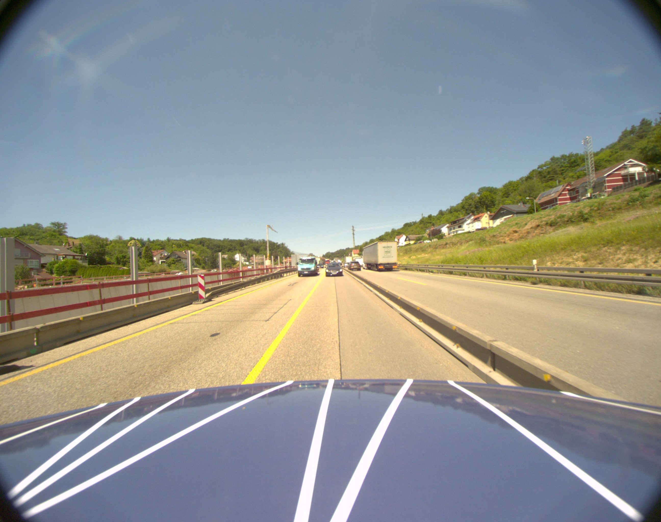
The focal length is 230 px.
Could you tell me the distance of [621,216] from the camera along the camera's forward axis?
2657cm

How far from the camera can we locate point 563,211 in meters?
37.4

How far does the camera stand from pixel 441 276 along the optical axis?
1949 centimetres

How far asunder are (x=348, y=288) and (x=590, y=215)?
132 feet

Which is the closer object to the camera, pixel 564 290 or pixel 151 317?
pixel 151 317

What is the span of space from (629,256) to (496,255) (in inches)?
372

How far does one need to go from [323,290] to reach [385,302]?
5.86 metres

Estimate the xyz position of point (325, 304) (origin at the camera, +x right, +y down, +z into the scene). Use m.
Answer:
(-0.26, 1.59, 8.96)

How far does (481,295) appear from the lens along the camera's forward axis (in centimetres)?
971

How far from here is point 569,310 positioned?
264 inches

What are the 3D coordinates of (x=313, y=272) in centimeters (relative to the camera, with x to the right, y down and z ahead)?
(-206, 102, 2555)

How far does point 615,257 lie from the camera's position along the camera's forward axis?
480 inches

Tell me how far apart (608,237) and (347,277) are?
17.4m

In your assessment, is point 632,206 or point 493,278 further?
point 632,206

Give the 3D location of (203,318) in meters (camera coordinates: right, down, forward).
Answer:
(-4.15, 1.77, 7.49)

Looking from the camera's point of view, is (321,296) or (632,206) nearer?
(321,296)

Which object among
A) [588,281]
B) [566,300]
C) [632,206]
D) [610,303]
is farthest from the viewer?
[632,206]

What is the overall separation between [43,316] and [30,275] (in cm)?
5769

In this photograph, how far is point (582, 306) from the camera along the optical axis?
23.4 ft

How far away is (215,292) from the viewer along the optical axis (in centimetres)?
1197

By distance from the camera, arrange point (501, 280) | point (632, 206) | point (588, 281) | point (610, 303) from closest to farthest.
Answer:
point (610, 303), point (588, 281), point (501, 280), point (632, 206)

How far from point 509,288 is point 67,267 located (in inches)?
3872

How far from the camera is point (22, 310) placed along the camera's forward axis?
78.3 feet
